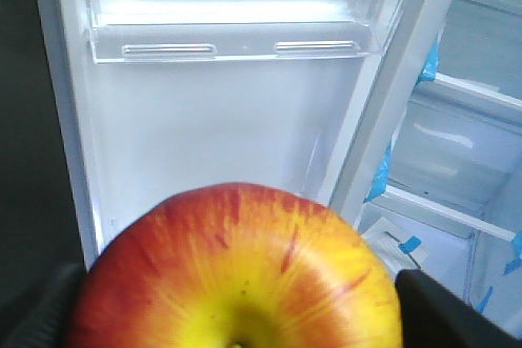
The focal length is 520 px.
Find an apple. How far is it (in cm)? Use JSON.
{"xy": [236, 320], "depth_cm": 9.7}
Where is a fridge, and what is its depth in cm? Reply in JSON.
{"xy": [385, 80], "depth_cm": 65.7}
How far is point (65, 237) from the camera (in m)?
1.573
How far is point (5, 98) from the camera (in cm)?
200.6
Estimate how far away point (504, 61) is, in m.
1.074
